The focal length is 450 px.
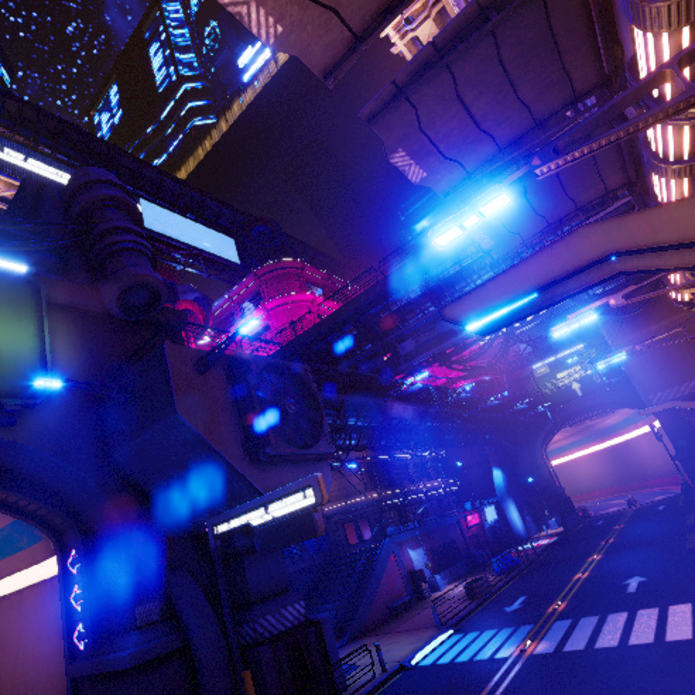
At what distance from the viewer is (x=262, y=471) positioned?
16153 millimetres

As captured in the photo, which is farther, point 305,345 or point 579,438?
point 579,438

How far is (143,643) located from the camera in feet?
46.8

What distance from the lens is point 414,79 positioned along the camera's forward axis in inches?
351

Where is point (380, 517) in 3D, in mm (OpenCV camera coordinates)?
(3114, 16780, 43623)

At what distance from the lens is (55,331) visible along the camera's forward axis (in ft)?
58.2

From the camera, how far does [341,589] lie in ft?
101

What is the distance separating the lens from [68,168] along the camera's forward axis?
41233mm

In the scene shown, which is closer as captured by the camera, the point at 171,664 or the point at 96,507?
the point at 171,664

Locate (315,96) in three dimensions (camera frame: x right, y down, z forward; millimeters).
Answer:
(-5384, -39206, 73922)

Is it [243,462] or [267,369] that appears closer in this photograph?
[243,462]

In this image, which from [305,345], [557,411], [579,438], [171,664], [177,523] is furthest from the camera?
[579,438]

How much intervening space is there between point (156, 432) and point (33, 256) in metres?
10.5

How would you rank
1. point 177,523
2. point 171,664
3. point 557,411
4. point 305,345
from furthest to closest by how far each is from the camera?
point 557,411 → point 305,345 → point 177,523 → point 171,664

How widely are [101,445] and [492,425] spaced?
3651 centimetres

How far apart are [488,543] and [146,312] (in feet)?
135

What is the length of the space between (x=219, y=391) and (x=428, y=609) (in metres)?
21.2

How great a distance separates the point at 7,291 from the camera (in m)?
16.3

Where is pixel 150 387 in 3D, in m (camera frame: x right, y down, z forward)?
(-7.11, 1.48, 15.62)

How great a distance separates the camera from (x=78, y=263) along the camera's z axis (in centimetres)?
1929

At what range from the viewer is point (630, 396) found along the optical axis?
2068 inches

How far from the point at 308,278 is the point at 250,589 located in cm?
4321

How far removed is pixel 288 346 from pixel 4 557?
2009cm
